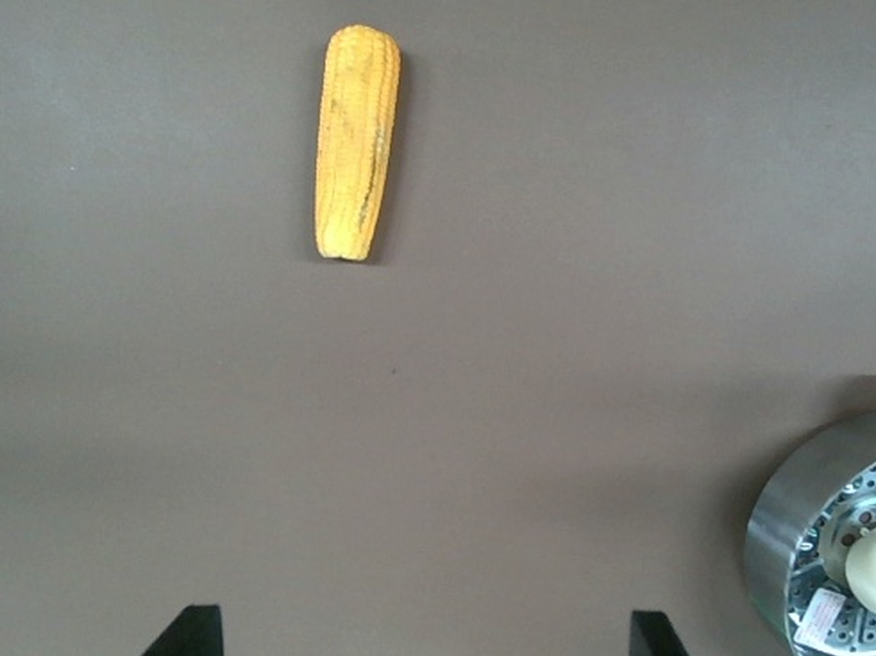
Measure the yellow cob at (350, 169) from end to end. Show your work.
Real size ≈ 15.1 cm
Edges: (341, 256), (366, 27)
Size in the image = sqrt((366 - 341)^2 + (256 - 27)^2) = 230 px
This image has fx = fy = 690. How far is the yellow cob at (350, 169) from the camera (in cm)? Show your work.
Depth = focal length * real size / size in the image = 690 * 15.1 / 230 = 45.3 cm
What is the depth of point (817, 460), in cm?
53.3
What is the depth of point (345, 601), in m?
0.582
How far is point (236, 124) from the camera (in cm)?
50.0
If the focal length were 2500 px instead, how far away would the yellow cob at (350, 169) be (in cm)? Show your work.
Depth = focal length * real size / size in the image = 2500 * 15.1 / 230 = 164.1 cm
